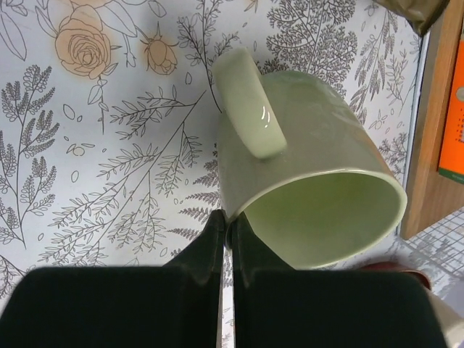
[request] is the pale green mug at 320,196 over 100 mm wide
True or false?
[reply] false
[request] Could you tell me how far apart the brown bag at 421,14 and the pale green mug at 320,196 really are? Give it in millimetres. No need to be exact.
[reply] 128 mm
